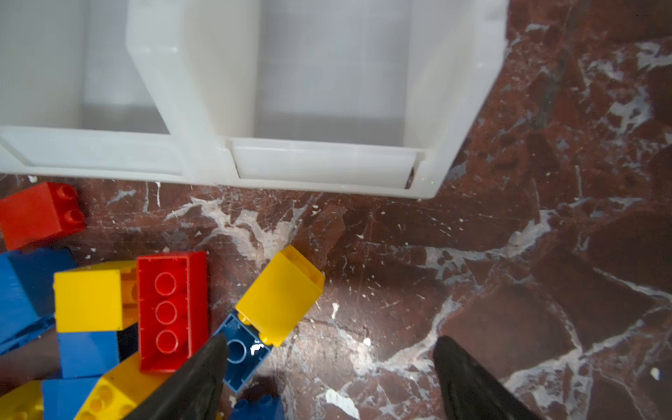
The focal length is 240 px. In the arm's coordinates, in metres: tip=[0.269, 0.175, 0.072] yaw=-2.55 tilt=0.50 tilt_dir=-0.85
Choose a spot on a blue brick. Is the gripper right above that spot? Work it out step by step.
Blue brick: pixel (240, 349)
Where the gripper would land: (332, 293)
Error right in the image: about -0.054 m
Error up in the image: about -0.027 m
Image right, in the arm's axes = (cos(yaw), sin(yaw)) = (cos(-2.55), sin(-2.55)) = (-0.830, -0.558)
Image up, in the arm's axes = (-sin(yaw), cos(yaw)) = (0.558, -0.830)
Move = error right * image right + error up * image up = -0.054 * (-0.830, -0.558) + (-0.027) * (0.558, -0.830) = (0.030, 0.053) m
New position = tip + move = (0.269, 0.175) + (0.030, 0.053) = (0.299, 0.228) m
Length of the move = sqrt(0.030^2 + 0.053^2) = 0.061 m
Lined up (within 0.02 m)? 0.061 >= 0.02, so no
